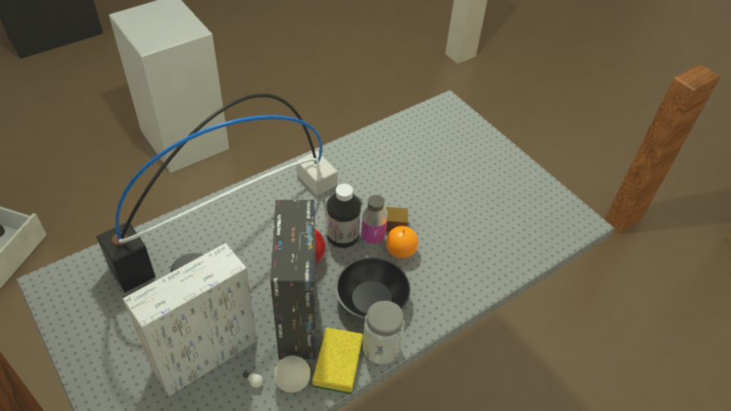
- the bowl seen at (371, 285) range from camera (metres): 1.195
- the bulb seen at (253, 378) range from camera (metres): 1.046
- the jar seen at (383, 332) range from camera (metres): 1.019
- the bottle seen at (343, 217) range from camera (metres): 1.186
- point (372, 211) range from camera (metres): 1.190
- point (211, 293) range from camera (metres): 0.941
- depth at point (95, 132) (metres): 2.709
- range to point (381, 167) (metres): 1.400
